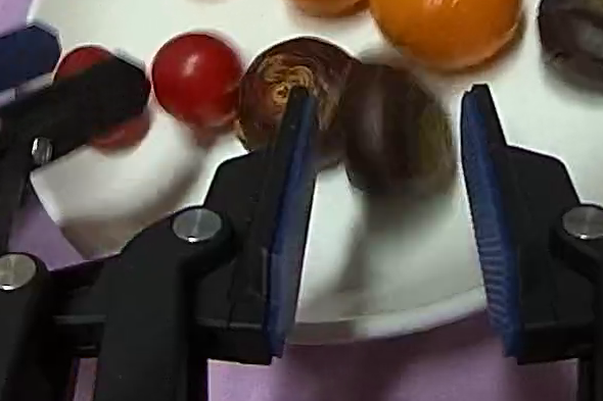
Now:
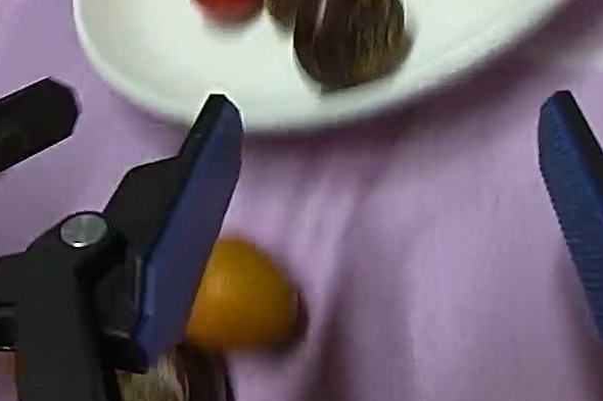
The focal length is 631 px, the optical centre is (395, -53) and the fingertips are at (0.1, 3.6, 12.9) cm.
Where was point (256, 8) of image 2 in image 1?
[228, 132]
